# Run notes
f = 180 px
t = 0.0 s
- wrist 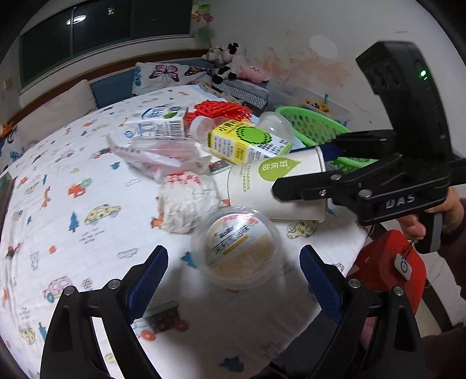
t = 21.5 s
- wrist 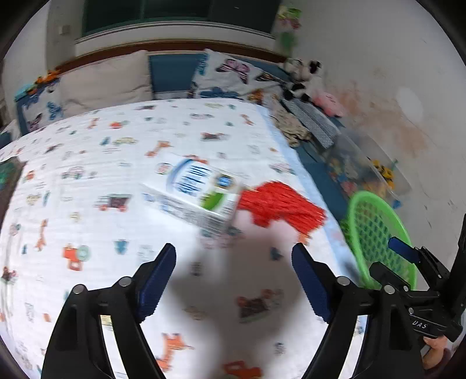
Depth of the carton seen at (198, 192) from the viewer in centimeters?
18.7 centimetres.
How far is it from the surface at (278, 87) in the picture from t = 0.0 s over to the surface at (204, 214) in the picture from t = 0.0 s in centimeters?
105.4 centimetres.
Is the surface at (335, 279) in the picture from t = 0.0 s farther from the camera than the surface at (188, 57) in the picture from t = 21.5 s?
No.
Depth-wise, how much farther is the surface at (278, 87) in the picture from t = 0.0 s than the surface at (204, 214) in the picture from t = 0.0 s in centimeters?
75.0 centimetres.
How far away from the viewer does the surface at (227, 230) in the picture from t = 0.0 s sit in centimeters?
14.1 centimetres.
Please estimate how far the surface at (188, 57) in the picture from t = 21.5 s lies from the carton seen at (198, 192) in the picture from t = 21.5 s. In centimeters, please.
110.0 centimetres.
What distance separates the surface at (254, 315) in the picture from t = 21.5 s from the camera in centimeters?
15.7 centimetres.
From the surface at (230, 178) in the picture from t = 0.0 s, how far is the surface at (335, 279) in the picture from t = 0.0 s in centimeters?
12.2 centimetres.
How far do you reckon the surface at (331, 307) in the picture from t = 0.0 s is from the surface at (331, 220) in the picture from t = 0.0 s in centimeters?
15.7 centimetres.
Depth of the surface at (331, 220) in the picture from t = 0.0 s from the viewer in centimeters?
19.7 centimetres.
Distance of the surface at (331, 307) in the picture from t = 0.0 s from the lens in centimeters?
6.2 centimetres.
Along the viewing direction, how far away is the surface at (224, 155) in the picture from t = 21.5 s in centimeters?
29.8 centimetres.
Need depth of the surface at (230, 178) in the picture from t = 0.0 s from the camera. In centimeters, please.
16.5 centimetres.
